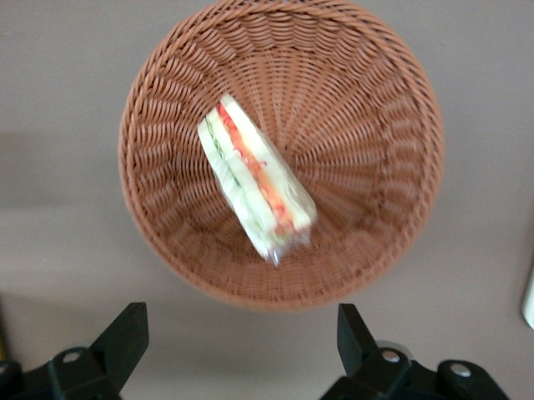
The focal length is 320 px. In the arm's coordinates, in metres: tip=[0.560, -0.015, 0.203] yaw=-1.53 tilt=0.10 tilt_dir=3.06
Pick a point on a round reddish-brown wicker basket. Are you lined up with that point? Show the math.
Round reddish-brown wicker basket: pixel (379, 142)
Spot straight below the gripper: (253, 246)
Error right in the picture ≈ 0.124 m
Error up in the picture ≈ 0.068 m
Picture right, in the arm's axes = (cos(yaw), sin(yaw)) = (cos(-1.53), sin(-1.53)) = (0.041, -0.999)
Picture up, in the arm's axes = (-sin(yaw), cos(yaw)) = (0.999, 0.041)
Move = error right × picture right + error up × picture up = 0.124 × (0.041, -0.999) + 0.068 × (0.999, 0.041) = (0.073, -0.121) m
Target = tip + move = (0.560, -0.015) + (0.073, -0.121) = (0.633, -0.136) m
Length of the move = √(0.073² + (-0.121)²) = 0.141 m
Lined up (within 0.02 m)? 0.141 ≥ 0.02, so no
